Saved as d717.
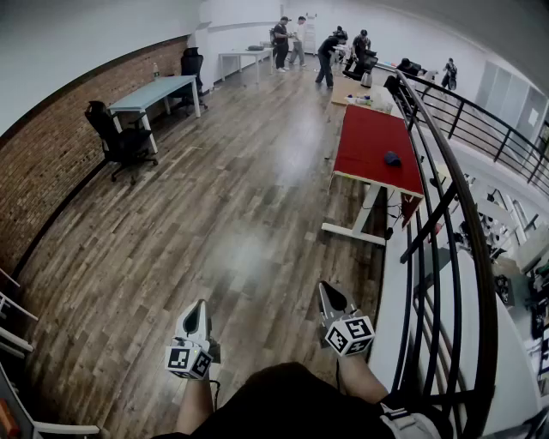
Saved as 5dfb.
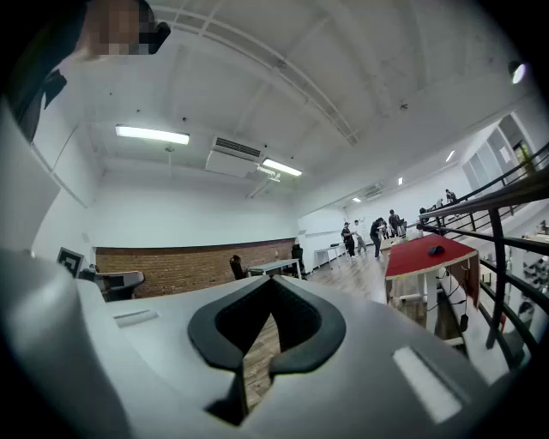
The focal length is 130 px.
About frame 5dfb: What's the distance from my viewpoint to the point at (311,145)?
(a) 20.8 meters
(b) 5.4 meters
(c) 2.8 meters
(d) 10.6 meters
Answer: c
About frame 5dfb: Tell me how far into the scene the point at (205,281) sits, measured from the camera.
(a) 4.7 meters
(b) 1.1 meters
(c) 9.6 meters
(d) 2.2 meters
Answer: d
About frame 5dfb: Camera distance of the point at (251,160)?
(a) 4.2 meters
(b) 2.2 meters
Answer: b
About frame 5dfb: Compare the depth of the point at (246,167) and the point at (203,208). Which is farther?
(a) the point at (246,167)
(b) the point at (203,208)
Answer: b
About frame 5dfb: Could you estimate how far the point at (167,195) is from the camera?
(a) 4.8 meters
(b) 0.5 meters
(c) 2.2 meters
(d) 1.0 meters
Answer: c
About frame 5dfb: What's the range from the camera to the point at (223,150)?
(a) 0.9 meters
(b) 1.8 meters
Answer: b
